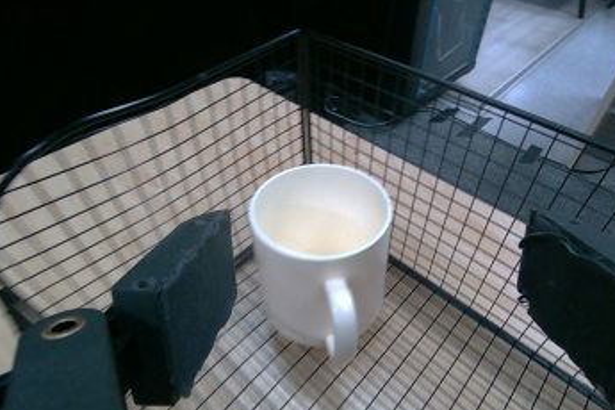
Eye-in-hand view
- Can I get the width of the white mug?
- 7.0 cm
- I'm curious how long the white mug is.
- 11.1 cm
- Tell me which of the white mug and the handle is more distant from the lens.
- the white mug
